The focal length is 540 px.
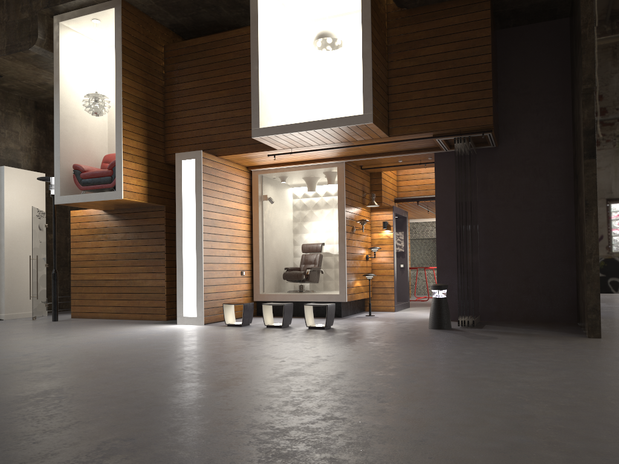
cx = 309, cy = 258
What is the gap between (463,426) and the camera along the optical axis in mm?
3152

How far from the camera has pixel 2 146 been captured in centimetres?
1196

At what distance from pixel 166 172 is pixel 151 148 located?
580 millimetres

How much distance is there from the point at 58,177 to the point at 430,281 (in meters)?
13.0

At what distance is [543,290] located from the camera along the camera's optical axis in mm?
8994

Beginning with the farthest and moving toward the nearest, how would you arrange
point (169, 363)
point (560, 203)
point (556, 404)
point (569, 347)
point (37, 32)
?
1. point (37, 32)
2. point (560, 203)
3. point (569, 347)
4. point (169, 363)
5. point (556, 404)

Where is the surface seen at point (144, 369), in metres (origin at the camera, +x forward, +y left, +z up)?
(5.18, 1.59, -1.07)

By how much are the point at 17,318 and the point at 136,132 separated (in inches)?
197

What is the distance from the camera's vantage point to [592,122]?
22.8 feet

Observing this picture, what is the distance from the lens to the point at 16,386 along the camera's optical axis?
14.6 feet

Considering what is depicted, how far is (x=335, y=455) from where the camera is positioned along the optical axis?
270 cm

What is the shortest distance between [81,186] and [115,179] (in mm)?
792

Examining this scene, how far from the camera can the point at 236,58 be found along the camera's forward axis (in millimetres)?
9765

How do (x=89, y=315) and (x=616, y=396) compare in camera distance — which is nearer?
(x=616, y=396)

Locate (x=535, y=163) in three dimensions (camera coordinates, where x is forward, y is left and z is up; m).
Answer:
(9.07, -3.83, 1.62)

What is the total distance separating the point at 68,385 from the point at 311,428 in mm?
2415

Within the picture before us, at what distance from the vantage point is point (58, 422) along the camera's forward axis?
11.1 ft

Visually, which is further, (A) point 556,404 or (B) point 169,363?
(B) point 169,363

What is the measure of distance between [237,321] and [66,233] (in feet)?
20.5

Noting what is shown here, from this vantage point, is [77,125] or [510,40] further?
[77,125]

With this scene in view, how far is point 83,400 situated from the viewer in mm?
3938

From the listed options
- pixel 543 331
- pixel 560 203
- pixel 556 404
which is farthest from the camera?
pixel 560 203

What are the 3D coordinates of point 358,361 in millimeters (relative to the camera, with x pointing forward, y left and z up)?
(5440, -494, -1046)
